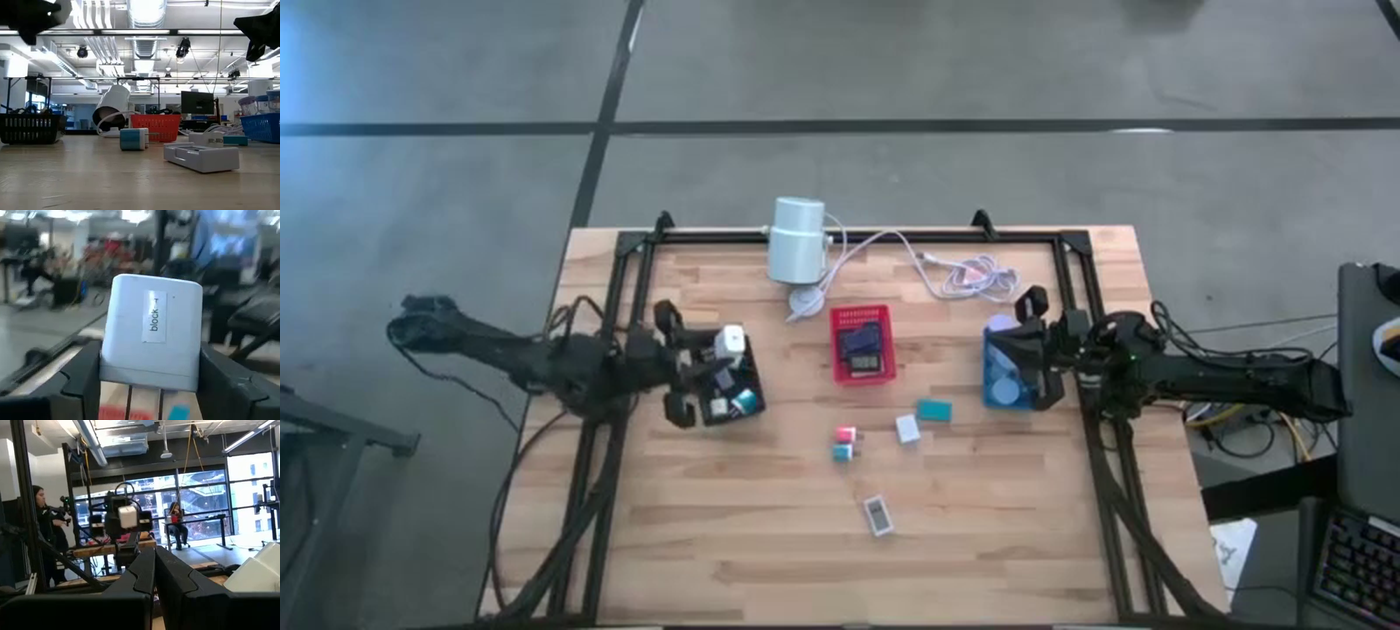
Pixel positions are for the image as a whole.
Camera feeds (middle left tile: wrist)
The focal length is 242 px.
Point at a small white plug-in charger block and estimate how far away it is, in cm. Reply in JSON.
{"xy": [151, 332], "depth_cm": 9.1}
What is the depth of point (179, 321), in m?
0.093
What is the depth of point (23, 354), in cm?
256.9
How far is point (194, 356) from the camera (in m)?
0.091
